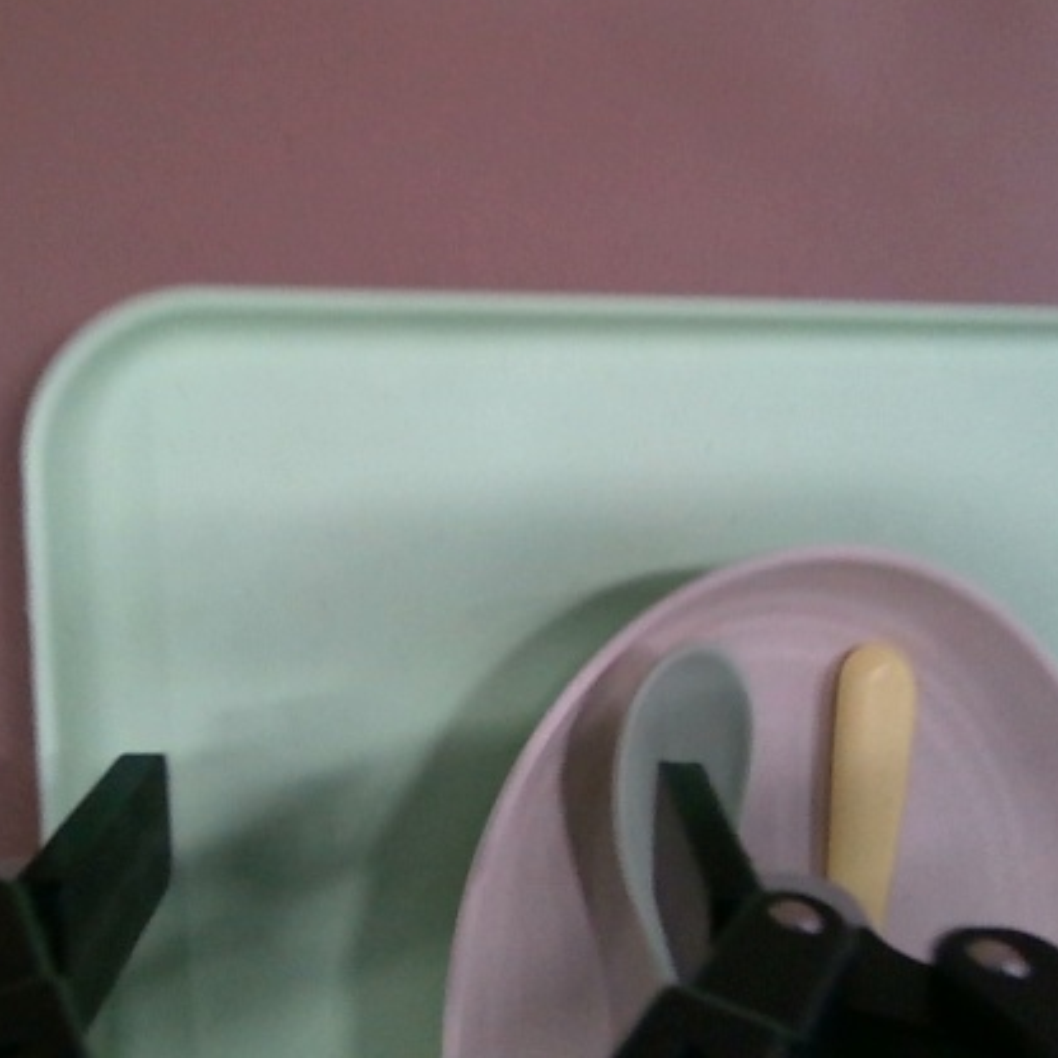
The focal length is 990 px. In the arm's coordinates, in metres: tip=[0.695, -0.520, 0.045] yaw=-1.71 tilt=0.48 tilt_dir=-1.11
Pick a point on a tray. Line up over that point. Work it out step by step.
Tray: pixel (339, 530)
Where the gripper would land: (343, 796)
Error right in the picture ~ -0.001 m
Error up in the picture ~ 0.054 m
Picture right, in the arm's axes = (cos(yaw), sin(yaw)) = (cos(-1.71), sin(-1.71)) = (-0.139, -0.990)
Picture up, in the arm's axes = (-sin(yaw), cos(yaw)) = (0.990, -0.139)
Move = error right * picture right + error up * picture up = -0.001 * (-0.139, -0.990) + 0.054 * (0.990, -0.139) = (0.054, -0.007) m
Target = tip + move = (0.695, -0.520) + (0.054, -0.007) = (0.749, -0.527) m
Length of the move = sqrt(0.054**2 + (-0.007)**2) = 0.054 m
Lined up before the move (within 0.02 m)? 0.054 >= 0.02, so no
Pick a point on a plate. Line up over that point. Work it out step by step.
Plate: pixel (1016, 840)
Where the gripper would land: (343, 796)
Error right in the picture ~ 0.174 m
Error up in the picture ~ -0.023 m
Picture right, in the arm's axes = (cos(yaw), sin(yaw)) = (cos(-1.71), sin(-1.71)) = (-0.139, -0.990)
Picture up, in the arm's axes = (-sin(yaw), cos(yaw)) = (0.990, -0.139)
Move = error right * picture right + error up * picture up = 0.174 * (-0.139, -0.990) + (-0.023) * (0.990, -0.139) = (-0.047, -0.169) m
Target = tip + move = (0.695, -0.520) + (-0.047, -0.169) = (0.648, -0.689) m
Length of the move = sqrt((-0.047)**2 + (-0.169)**2) = 0.175 m
Lined up before the move (within 0.02 m)? 0.175 >= 0.02, so no
